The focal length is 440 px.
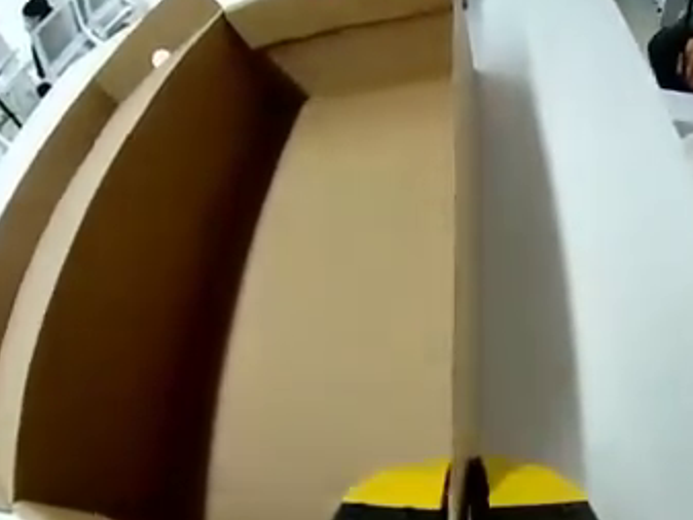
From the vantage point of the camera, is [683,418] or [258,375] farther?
[258,375]

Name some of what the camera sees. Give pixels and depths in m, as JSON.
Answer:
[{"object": "open cardboard shoe box", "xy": [321, 245], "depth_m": 0.223}, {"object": "desk", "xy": [640, 276], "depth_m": 0.155}]

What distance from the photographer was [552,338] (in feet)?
0.522

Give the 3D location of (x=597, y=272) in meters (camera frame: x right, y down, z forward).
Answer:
(0.108, 0.005, 0.165)

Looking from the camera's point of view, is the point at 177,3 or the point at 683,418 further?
the point at 177,3

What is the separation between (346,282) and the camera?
0.205m

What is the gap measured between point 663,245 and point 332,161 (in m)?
0.185

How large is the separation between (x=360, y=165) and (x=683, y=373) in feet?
0.638

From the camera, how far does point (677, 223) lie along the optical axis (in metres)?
0.159

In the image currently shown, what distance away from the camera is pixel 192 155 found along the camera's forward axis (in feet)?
0.747

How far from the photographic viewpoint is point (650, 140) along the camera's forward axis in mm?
187

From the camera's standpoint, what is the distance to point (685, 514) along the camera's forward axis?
0.332ft

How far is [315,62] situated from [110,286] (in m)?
0.191

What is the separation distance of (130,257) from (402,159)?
0.494 feet

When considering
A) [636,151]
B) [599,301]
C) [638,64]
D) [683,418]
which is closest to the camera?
[683,418]

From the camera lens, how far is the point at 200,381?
0.209m

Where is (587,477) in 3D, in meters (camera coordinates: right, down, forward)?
(0.084, 0.082, 0.126)

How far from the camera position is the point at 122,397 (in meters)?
0.170
